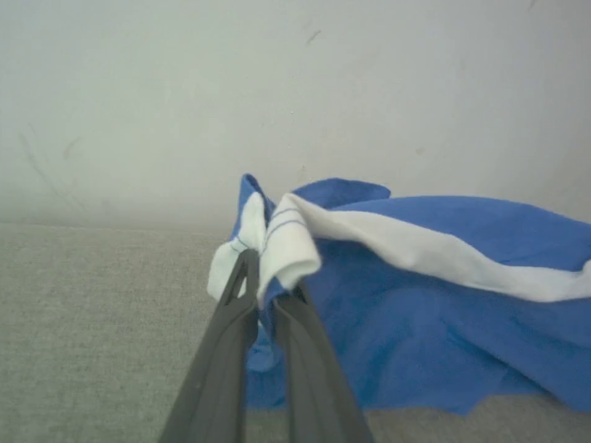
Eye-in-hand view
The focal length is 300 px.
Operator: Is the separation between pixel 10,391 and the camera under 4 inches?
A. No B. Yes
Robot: A
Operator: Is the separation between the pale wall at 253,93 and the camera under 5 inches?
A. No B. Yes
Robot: A
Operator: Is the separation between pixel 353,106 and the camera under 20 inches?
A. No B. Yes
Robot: B
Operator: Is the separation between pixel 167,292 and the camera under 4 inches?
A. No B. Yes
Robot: A
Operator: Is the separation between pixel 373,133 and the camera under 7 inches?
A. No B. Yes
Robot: A
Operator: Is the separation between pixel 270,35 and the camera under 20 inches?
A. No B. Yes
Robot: B
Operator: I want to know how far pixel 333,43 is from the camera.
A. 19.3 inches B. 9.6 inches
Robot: B
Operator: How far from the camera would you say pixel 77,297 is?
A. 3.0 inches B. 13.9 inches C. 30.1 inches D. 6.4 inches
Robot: D
